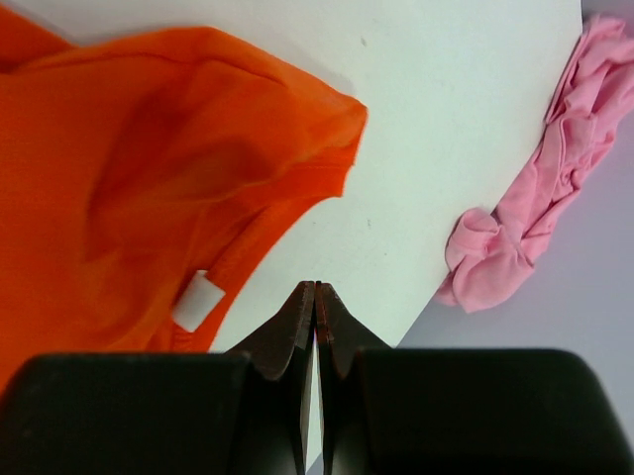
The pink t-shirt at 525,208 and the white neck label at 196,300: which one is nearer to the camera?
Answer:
The white neck label.
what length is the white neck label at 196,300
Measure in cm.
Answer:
Approximately 2.6cm.
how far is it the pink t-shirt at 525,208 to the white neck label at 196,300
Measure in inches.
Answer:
Approximately 14.1in.
